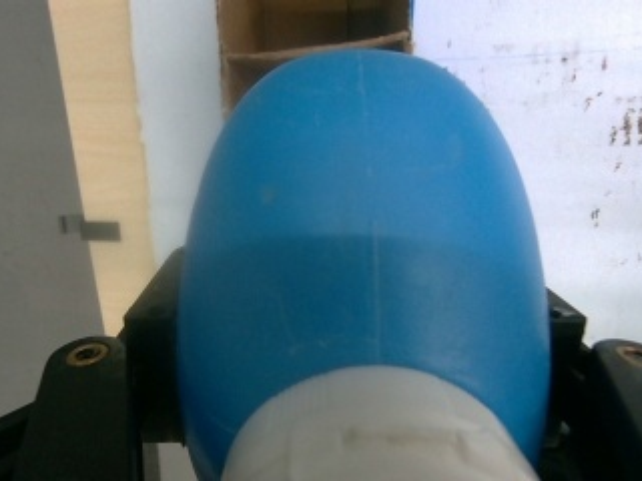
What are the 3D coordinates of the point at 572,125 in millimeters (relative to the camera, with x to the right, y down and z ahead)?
(214, -98, 386)

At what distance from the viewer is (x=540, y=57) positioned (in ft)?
1.220

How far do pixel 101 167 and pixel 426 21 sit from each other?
33.2 cm

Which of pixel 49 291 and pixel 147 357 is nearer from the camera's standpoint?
pixel 147 357

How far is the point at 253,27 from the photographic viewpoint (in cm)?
31.0

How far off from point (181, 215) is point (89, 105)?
0.139 metres

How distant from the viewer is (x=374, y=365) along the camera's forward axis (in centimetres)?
6.1

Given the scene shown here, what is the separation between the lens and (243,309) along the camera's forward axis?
0.214ft

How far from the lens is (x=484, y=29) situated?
0.367 m

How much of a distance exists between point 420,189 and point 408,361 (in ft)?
0.085

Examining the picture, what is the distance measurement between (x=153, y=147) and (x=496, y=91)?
31.2cm

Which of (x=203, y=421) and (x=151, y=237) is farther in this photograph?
(x=151, y=237)

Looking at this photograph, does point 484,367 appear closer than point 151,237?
Yes

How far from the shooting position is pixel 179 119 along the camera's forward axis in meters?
0.397

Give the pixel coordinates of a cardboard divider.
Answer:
(315, 49)

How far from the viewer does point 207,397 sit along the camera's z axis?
0.216 feet

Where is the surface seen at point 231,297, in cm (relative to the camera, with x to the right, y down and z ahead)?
(-1.4, 0.9, 6.6)

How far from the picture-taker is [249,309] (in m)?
0.065
